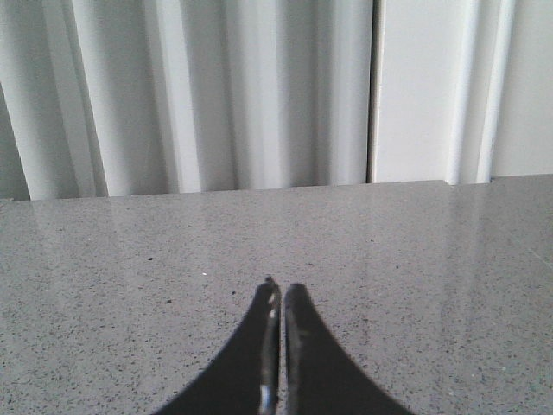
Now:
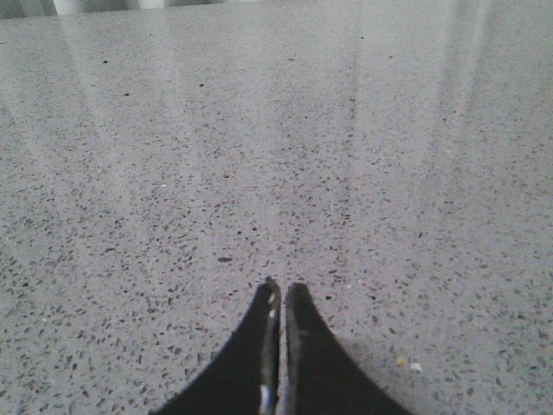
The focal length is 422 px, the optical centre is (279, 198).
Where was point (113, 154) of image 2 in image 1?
[158, 377]
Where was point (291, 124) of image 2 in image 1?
hidden
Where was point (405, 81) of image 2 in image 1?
[411, 298]
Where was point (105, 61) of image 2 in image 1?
[151, 258]
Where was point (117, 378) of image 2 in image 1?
out of view
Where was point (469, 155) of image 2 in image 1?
[470, 398]
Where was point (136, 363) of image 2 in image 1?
out of view
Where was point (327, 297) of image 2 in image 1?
out of view
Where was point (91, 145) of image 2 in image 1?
[138, 365]
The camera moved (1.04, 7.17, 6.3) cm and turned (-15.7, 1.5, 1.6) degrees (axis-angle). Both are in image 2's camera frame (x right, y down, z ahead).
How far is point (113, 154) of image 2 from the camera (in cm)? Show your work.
Same point in image 1: (158, 377)
Lens distortion: small
Without the rotation = (158, 377) rotated by (15.7, -1.5, -1.6) degrees = (158, 256)
Shift in y = 256 - 154 = 102 px
Pixels from centre = 256 - 198 = 58 px
Depth = (focal length · move down - pixels from centre · move ahead) / shift = (422 · 7.17 - 58 · 6.3) / 102 = (3025.74 - 365.4) / 102 = 2660.34 / 102 = 26.1 cm
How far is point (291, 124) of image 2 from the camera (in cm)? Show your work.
Same point in image 1: hidden, so can't triangulate
Estimated depth ≈ 28.9 cm
